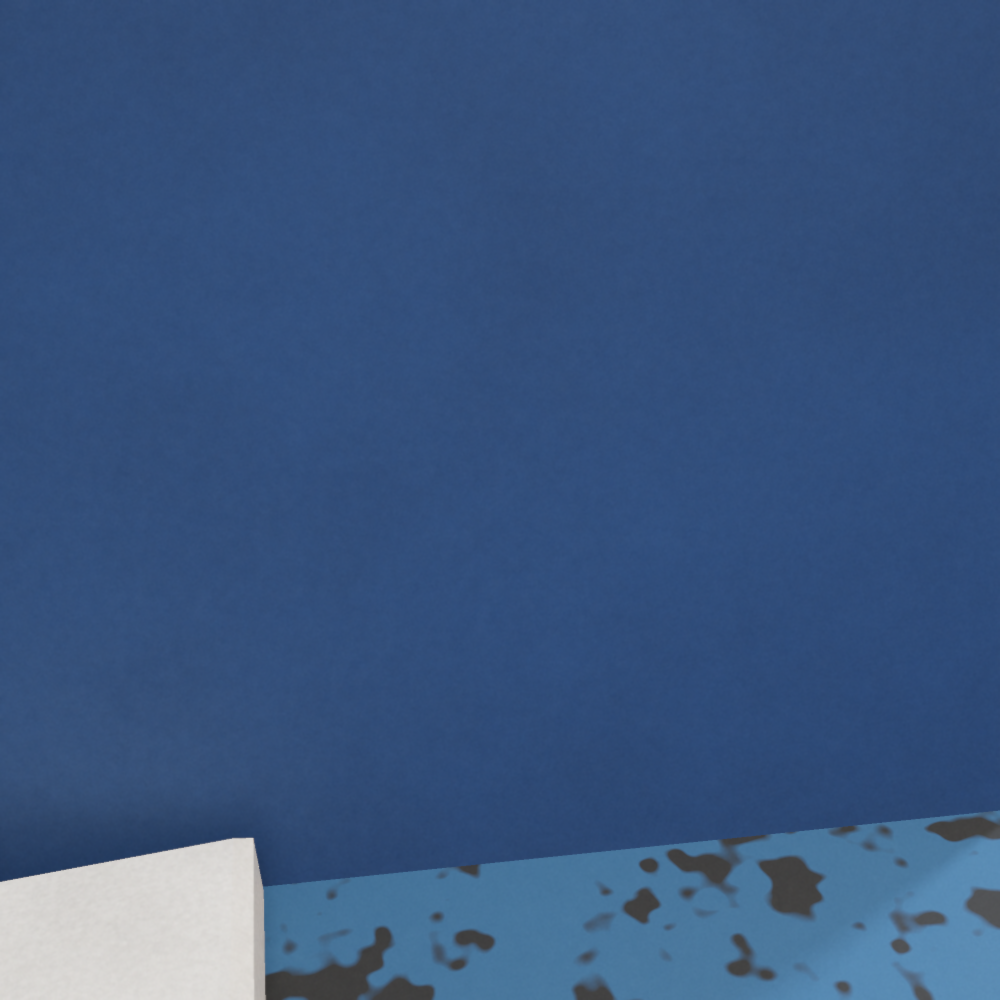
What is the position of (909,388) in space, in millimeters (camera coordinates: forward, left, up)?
(120, -43, 12)

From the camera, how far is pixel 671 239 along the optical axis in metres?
0.112

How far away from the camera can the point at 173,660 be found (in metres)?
0.126

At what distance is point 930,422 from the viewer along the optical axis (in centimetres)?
12.2

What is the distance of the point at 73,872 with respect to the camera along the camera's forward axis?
0.415ft

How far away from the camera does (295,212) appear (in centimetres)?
10.9

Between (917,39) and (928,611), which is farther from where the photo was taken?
(928,611)

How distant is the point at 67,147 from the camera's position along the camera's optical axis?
10.5 centimetres

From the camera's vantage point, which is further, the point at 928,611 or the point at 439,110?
the point at 928,611

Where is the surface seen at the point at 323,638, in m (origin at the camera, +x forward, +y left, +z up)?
(0.127, 0.020, -0.016)

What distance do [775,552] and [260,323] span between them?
61 millimetres

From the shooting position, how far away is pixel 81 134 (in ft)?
0.343

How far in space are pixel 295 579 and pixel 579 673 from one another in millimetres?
34

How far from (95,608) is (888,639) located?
0.295ft

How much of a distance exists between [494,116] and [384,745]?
0.071m

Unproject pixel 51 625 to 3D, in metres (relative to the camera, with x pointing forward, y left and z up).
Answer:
(0.124, 0.049, -0.014)

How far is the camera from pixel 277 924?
0.438 ft

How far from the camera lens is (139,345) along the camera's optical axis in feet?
0.369

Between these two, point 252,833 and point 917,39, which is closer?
point 917,39

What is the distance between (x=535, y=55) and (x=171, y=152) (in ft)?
0.115
